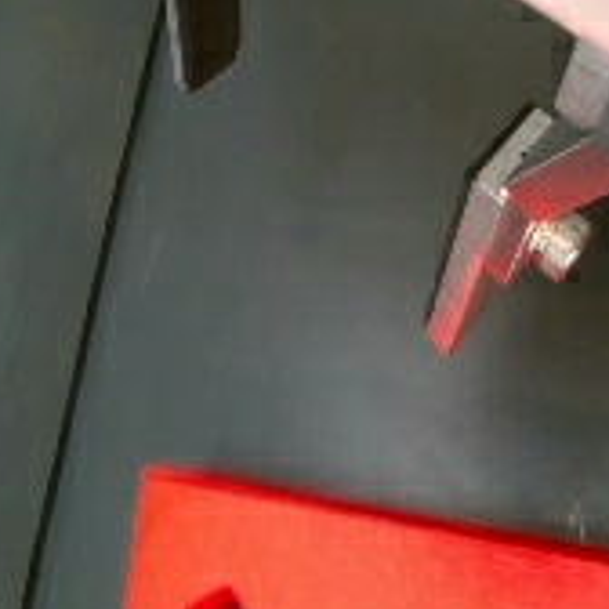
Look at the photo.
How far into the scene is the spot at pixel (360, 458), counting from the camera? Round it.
Approximately 24 centimetres.
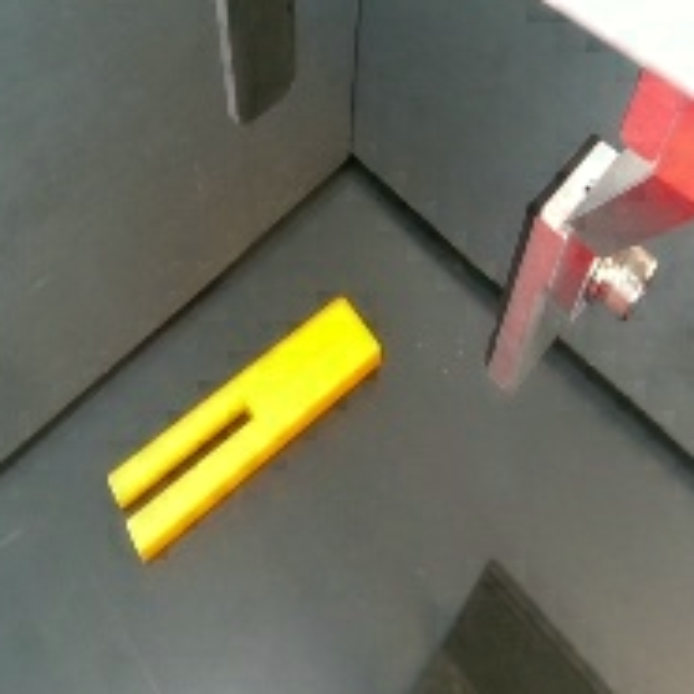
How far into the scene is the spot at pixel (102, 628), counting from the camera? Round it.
Approximately 28 centimetres.
